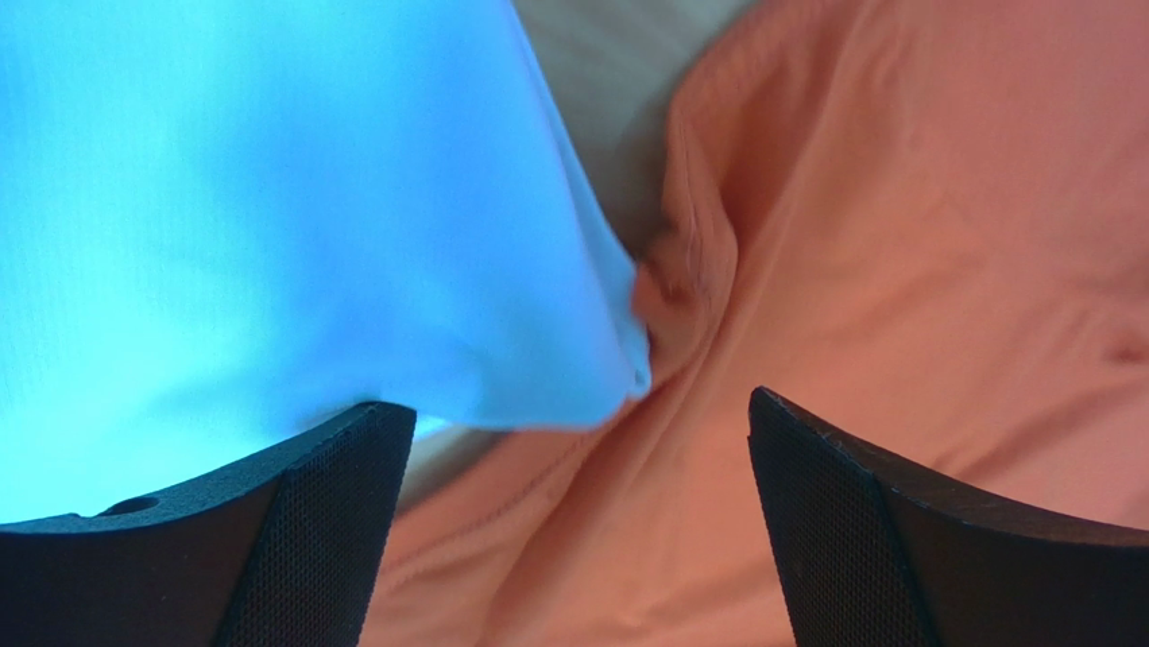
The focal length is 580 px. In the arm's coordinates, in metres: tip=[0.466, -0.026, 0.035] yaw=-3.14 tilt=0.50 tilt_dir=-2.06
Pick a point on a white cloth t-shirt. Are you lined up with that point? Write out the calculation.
White cloth t-shirt: at (269, 229)
Where the gripper would land: (564, 367)
Error right in the picture ≈ -0.068 m
Error up in the picture ≈ 0.043 m
Picture right, in the arm's axes = (cos(yaw), sin(yaw)) = (cos(-3.14), sin(-3.14)) = (-1.000, -0.002)
Picture up, in the arm's axes = (-sin(yaw), cos(yaw)) = (0.002, -1.000)
Move = error right × picture right + error up × picture up = -0.068 × (-1.000, -0.002) + 0.043 × (0.002, -1.000) = (0.068, -0.043) m
Goal = tip + move = (0.466, -0.026) + (0.068, -0.043) = (0.534, -0.069) m
Distance to move = √(0.068² + (-0.043)²) = 0.080 m
Lined up (within 0.02 m)? 0.080 ≥ 0.02, so no
